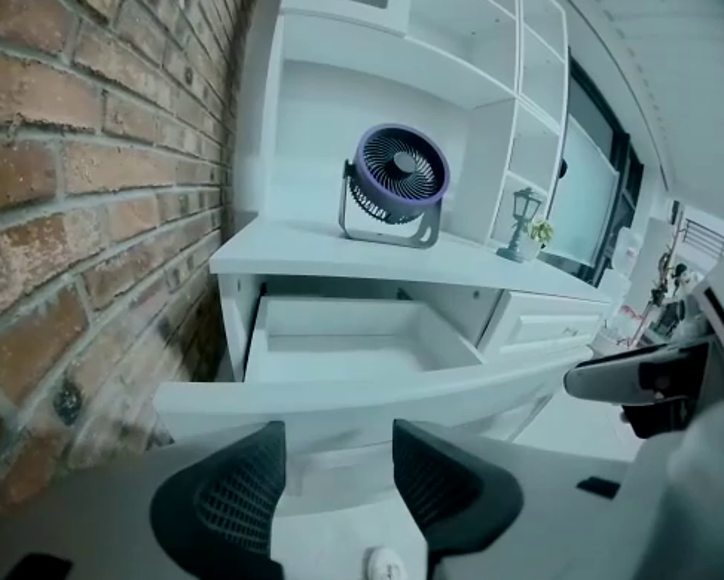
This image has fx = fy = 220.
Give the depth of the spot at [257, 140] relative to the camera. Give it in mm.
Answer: Around 647 millimeters.
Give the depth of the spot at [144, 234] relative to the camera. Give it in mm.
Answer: Around 216 millimeters.
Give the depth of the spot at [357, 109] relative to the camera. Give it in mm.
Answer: Around 697 millimeters.
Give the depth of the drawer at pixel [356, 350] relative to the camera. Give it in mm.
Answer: Around 359 millimeters.
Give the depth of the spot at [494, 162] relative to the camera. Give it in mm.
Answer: Around 655 millimeters.
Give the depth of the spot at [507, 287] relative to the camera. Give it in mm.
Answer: Around 307 millimeters.
